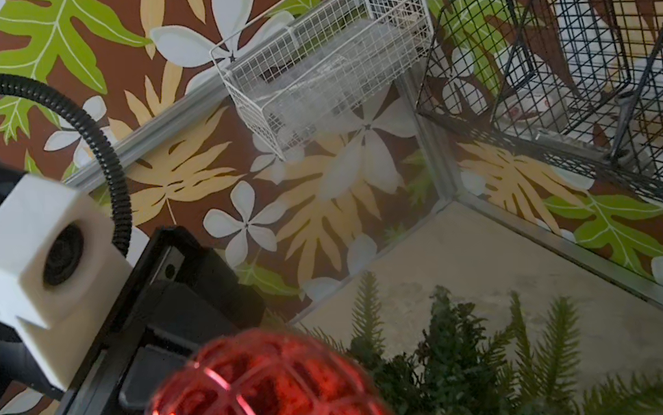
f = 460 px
Find the distance between the spot at pixel (149, 125) and the camera. Answer in centimetres. A rough figure will do. Answer in JSON. -> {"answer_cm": 64}
closer to camera: the spot at pixel (1, 40) or the spot at pixel (640, 245)? Answer in JSON. -> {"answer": "spot at pixel (1, 40)"}
Which lies at a shorter distance from the camera: the spot at pixel (624, 202) or the spot at pixel (290, 194)? Answer in JSON. -> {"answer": "spot at pixel (624, 202)"}
How long would a straight line from the spot at pixel (1, 40) to the spot at pixel (640, 245) be in centimetres? A rough figure will do. Answer in JSON. -> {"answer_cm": 85}
How far off is the spot at pixel (83, 398) from whoever took this picture in centimetres? A rough figure will do. Answer in JSON. -> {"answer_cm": 16}
